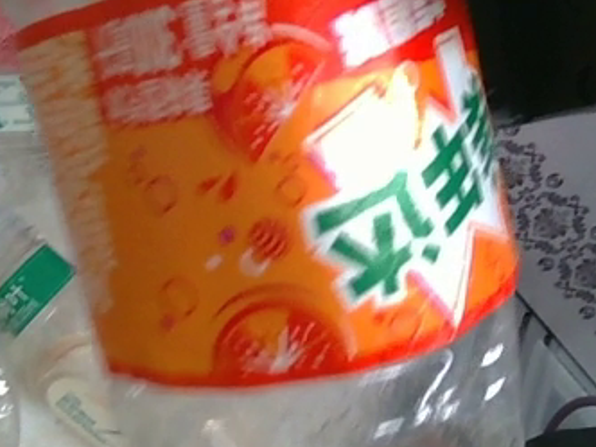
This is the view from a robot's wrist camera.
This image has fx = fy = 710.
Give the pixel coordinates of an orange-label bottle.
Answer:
x=284, y=148
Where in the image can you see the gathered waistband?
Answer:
Not in view
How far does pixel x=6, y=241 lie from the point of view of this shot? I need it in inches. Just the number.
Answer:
11.9
